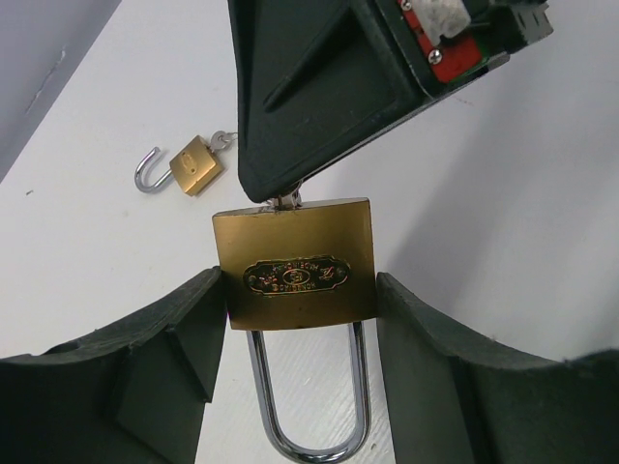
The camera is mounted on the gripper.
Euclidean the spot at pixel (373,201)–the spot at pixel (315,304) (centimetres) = 15.4
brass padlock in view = 1
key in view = 1
